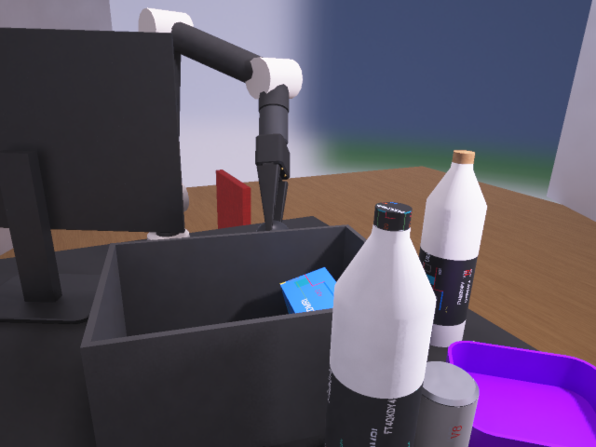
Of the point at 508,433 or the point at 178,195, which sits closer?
the point at 508,433

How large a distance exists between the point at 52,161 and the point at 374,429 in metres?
0.65

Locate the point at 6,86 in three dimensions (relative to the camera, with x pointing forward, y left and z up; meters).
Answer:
(0.663, 0.461, 0.217)

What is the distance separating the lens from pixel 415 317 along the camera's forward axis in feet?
1.09

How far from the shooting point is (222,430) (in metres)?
0.46

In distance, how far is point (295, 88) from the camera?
2.697 ft

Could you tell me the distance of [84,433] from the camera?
50.2 cm

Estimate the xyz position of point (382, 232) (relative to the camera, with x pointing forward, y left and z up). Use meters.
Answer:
(0.340, -0.068, -0.007)

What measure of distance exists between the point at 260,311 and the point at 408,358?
1.345ft

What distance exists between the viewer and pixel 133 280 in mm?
638

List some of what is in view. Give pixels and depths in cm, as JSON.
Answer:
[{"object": "bottle", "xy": [453, 246], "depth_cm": 62.8}, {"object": "monitor", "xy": [82, 155], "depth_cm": 69.9}]

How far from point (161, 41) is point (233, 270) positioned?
37.1 cm

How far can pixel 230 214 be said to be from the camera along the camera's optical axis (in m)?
2.35

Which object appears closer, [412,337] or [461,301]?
[412,337]

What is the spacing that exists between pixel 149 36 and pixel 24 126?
25.6cm

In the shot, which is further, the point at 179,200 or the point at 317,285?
the point at 179,200

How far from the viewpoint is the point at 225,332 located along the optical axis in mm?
425

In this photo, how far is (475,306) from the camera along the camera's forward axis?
256.1cm
